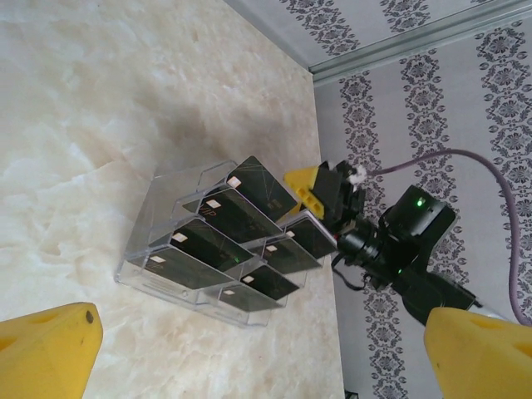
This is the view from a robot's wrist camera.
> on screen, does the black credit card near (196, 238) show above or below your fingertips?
above
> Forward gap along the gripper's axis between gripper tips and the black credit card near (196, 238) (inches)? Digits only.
6.6
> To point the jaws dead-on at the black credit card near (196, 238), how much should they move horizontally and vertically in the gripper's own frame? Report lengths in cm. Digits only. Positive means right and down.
[-5.7, 7.9]
